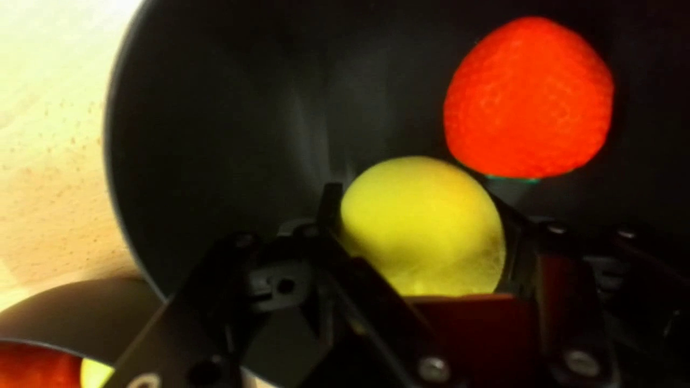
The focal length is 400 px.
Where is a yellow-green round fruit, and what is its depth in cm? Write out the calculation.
Pixel: (423, 227)
Opposite edges: (340, 226), (503, 226)
Size in pixels = 503 − 340 = 163 px
Real size ≈ 5.4 cm
Depth = focal length × real size ÷ size in pixels = 400 × 5.4 ÷ 163 = 13.3 cm
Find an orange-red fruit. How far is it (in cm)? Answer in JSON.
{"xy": [528, 103], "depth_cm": 11.9}
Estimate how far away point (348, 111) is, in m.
0.16
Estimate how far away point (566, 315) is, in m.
0.08
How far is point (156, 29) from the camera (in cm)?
9.9
